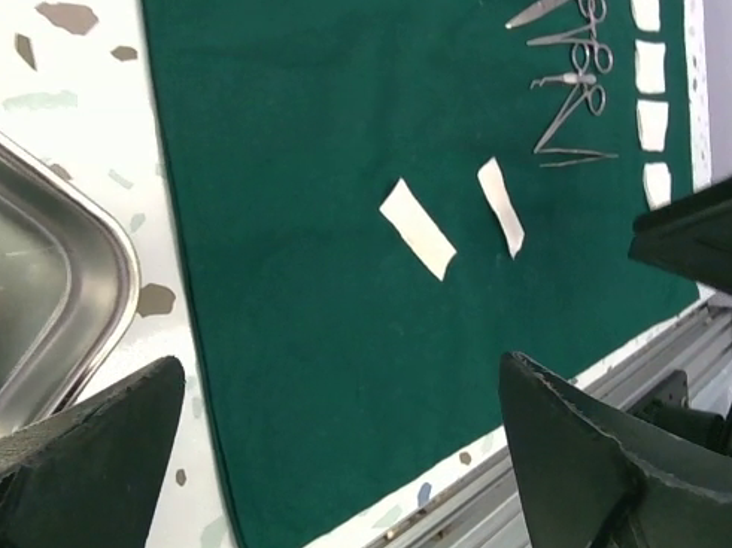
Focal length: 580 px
* **lateral correction for the small metal tray at 14,274:** left
* **fingertip plane to the small metal tray at 14,274:** 56 mm
